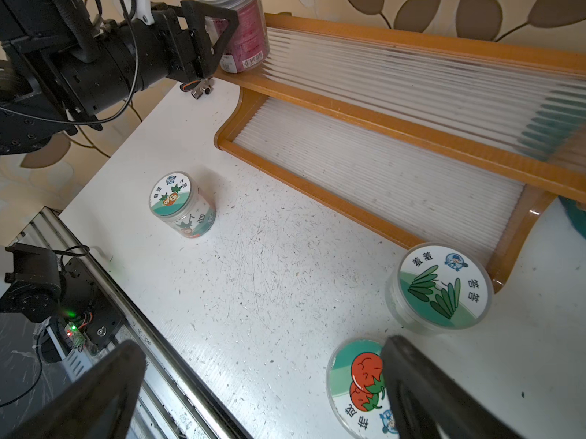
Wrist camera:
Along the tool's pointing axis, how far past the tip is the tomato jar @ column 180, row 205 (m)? 0.291m
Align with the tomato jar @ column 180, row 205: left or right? Left
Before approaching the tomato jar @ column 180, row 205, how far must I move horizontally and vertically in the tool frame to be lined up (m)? Left: 0.125m and down: 0.073m
